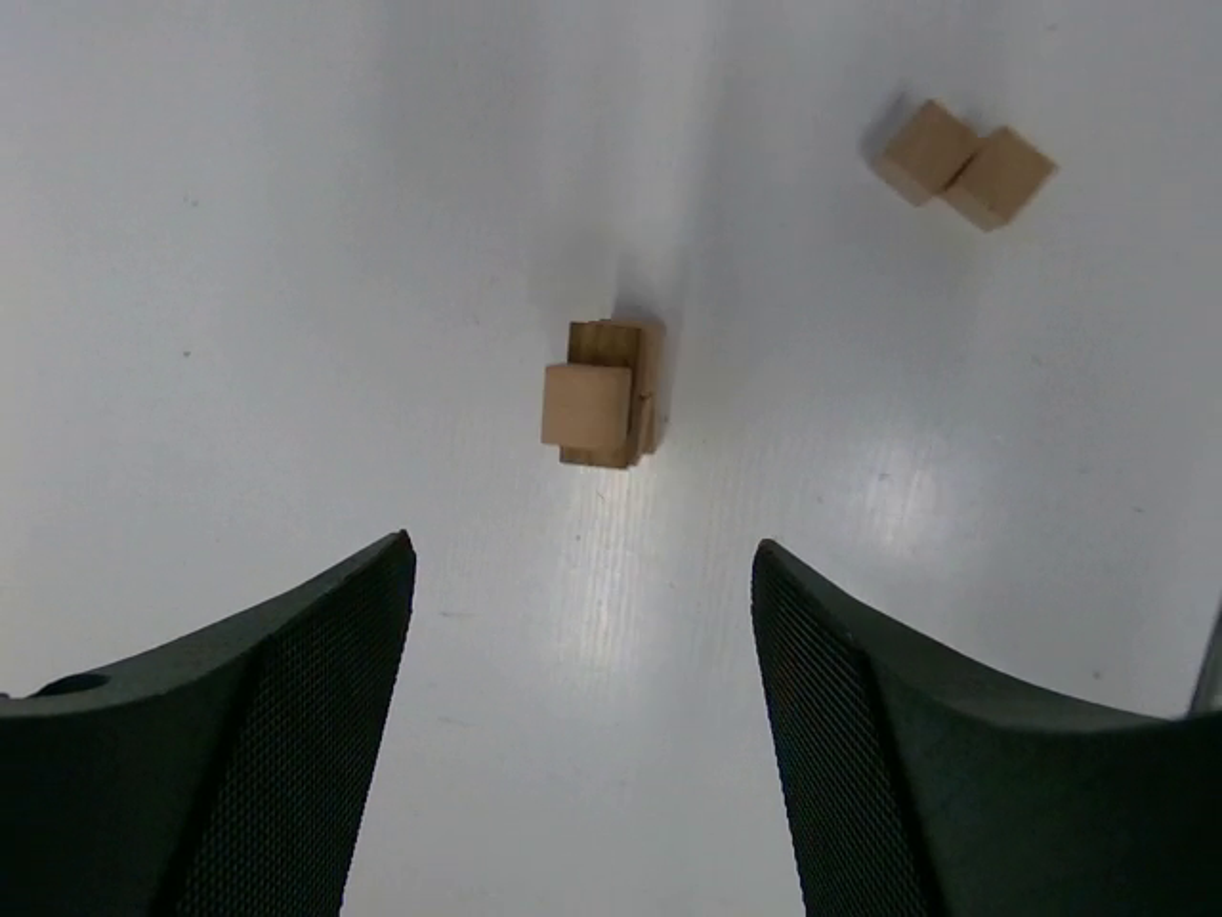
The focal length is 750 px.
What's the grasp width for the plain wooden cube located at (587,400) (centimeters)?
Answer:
About 3.3 centimeters.
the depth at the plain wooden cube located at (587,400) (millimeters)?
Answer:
It's roughly 284 millimeters from the lens.
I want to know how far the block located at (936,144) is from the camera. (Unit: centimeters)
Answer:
Close to 31.8 centimeters.
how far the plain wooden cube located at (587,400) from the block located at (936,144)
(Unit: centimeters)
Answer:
It comes to 19.0 centimeters.
